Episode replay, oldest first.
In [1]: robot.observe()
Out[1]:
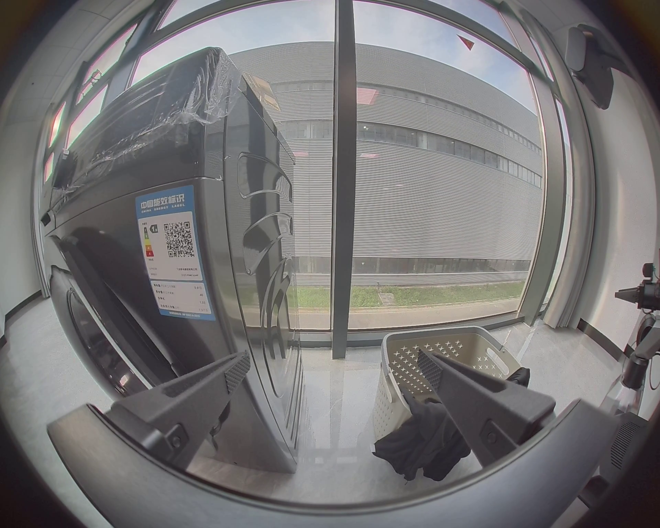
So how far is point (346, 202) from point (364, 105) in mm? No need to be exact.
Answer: 481 mm
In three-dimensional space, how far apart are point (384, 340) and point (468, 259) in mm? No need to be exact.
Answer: 760 mm
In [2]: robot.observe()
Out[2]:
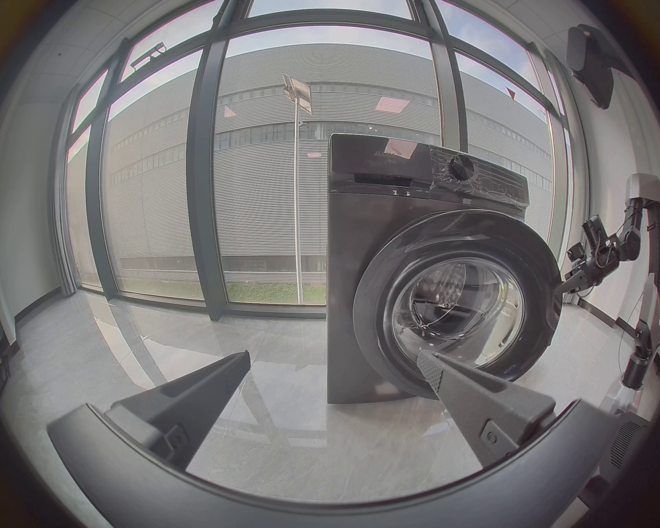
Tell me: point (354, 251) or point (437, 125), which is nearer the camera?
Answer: point (354, 251)
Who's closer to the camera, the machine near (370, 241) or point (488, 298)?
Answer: the machine near (370, 241)
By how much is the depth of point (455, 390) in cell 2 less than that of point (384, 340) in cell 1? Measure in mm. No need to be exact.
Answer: 389 mm
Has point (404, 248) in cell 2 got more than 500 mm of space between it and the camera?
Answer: no
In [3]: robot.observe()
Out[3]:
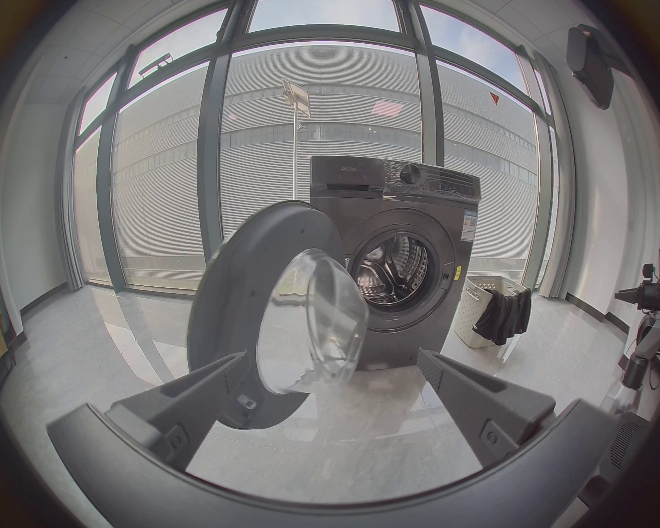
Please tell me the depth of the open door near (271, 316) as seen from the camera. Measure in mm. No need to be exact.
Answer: 230 mm
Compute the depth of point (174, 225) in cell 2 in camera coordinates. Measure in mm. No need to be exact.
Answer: 969 mm
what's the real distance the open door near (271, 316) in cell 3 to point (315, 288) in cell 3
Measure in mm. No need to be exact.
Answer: 79 mm
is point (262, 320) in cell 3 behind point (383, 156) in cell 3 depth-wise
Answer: no
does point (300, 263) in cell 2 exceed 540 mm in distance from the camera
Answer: yes
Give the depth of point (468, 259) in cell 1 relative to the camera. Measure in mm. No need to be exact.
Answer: 832 mm
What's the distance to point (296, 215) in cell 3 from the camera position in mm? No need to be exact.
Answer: 260 mm
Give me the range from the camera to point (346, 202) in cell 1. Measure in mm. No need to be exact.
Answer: 587 mm
